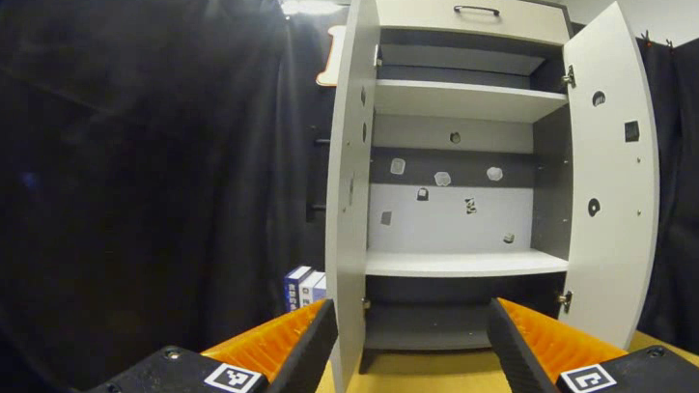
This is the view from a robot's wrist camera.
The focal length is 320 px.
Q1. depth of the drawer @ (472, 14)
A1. 540 millimeters.

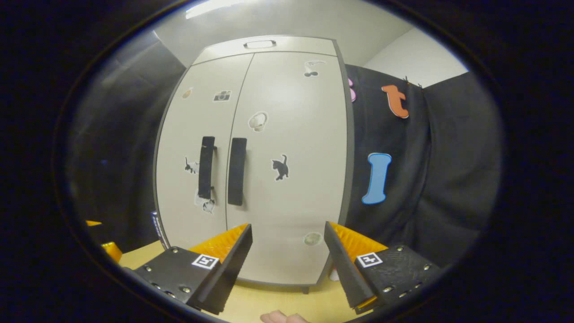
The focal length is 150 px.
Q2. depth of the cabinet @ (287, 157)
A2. 296 millimeters.

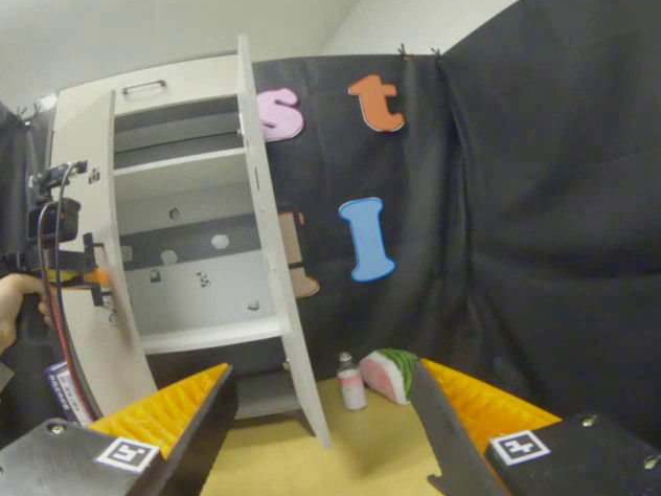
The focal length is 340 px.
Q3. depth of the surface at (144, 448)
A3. 71 millimeters.

